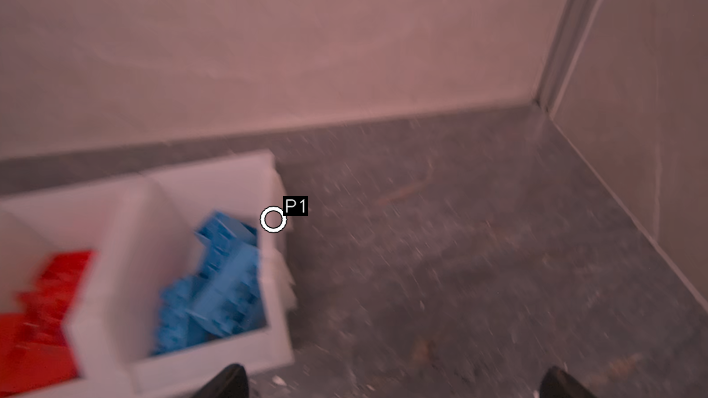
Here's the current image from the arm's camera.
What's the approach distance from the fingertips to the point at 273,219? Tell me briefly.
Something like 15.9 centimeters.
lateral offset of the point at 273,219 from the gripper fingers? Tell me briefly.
10.1 centimeters left.
